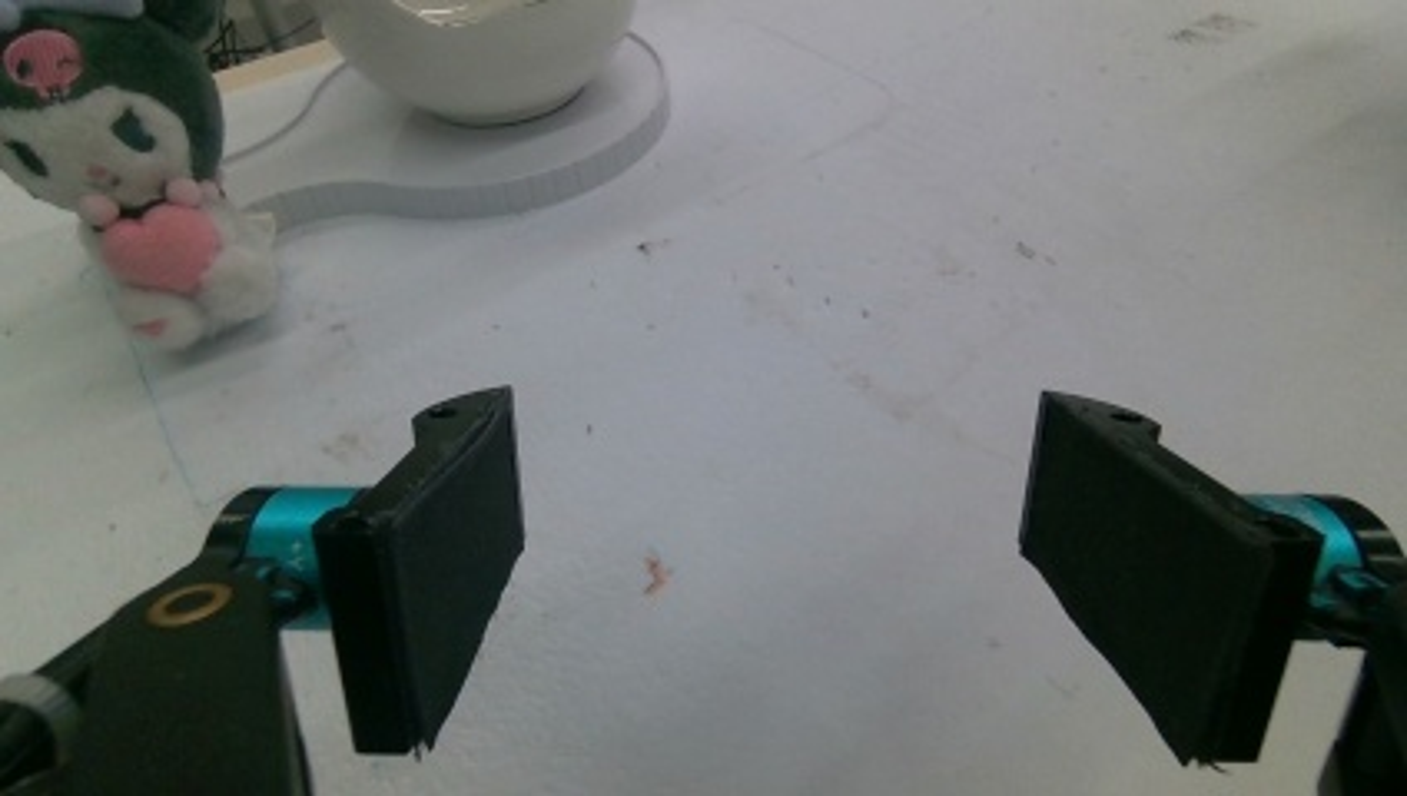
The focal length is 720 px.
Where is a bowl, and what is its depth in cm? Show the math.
Location: (482, 51)
Edge pixels: (346, 63), (602, 63)
Apparent span = 602 - 346 = 256 px
Physical span: about 10.1 cm
Distance from the camera = focal length * physical span / apparent span = 720 * 10.1 / 256 = 28.4 cm
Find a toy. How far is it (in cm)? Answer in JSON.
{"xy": [127, 157], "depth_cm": 20.7}
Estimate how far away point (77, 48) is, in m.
0.197
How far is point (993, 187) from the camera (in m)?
0.301
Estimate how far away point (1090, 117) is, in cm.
33.6
